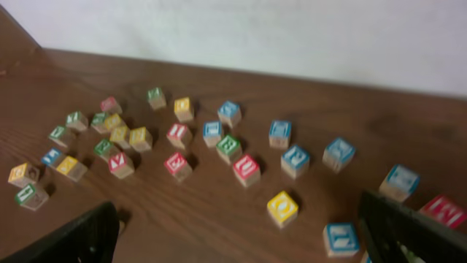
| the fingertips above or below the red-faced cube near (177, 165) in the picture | below |
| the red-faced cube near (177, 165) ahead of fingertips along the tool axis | 24.5 centimetres |
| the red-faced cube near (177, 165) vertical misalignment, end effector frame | 13.5 centimetres down |
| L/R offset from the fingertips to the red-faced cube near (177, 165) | 8.6 centimetres left |
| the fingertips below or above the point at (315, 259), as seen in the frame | above |
